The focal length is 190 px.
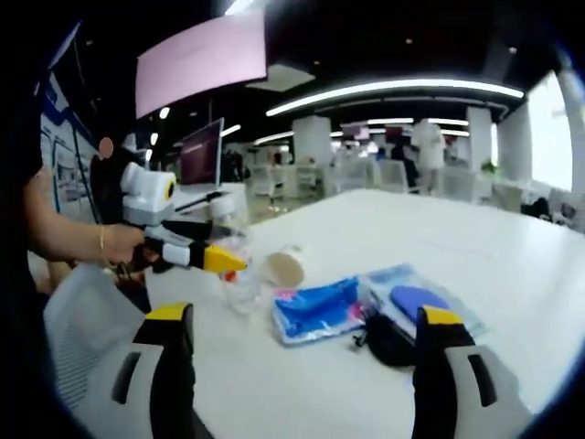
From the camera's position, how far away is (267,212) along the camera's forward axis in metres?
3.211

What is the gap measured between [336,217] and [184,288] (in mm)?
540

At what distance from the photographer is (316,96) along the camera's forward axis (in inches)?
147.29

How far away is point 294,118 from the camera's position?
509.6 centimetres

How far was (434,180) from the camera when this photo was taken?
1942 millimetres

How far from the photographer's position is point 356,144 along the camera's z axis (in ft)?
10.851

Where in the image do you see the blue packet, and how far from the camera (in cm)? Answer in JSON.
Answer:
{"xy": [318, 309], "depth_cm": 25.3}

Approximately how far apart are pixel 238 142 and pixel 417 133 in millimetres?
4868

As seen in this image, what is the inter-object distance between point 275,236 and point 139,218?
412 millimetres

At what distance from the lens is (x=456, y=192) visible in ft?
5.412

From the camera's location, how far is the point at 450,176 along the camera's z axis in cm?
170.7

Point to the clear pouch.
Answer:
(417,300)

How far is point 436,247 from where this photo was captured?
40.2cm

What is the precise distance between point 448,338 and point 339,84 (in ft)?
14.740

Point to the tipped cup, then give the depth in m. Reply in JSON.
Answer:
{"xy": [284, 268], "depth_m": 0.324}

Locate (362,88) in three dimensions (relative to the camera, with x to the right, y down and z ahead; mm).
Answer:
(1250, -2764, 3135)

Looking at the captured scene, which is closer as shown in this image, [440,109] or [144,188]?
[144,188]

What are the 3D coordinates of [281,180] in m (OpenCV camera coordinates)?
(-0.418, -0.918, 4.114)

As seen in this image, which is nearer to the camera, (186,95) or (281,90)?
(186,95)
